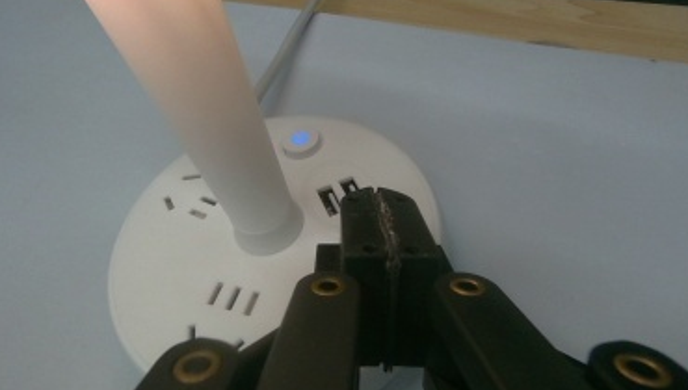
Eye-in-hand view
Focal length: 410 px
How far does the camera sit from the spot at pixel column 238, row 175? (Unit: mm)
Answer:
Approximately 105mm.
How far does the camera sit from the spot at pixel column 610, row 279? (Unit: mm)
Answer:
Approximately 144mm.
How far does the camera sit from the spot at pixel column 406, row 116? (Unit: mm)
Answer:
Approximately 208mm.
How far does the camera sit from the spot at pixel column 417, row 340? (Unit: mm)
Answer:
Approximately 80mm.
How far does the camera sit from the spot at pixel column 90, row 84? (Unit: mm)
Answer:
Approximately 261mm.
How far does the camera sit from the spot at pixel column 294, row 281? (Unit: mm)
Answer:
Approximately 124mm.
In the actual world, the spot at pixel column 238, row 175 is how far from the spot at pixel column 406, row 116? (Unit: mm)
Answer:
Approximately 124mm.
how far between the spot at pixel column 417, row 340 and the spot at pixel column 610, row 279
(Unit: mm)
Answer:
Approximately 103mm.
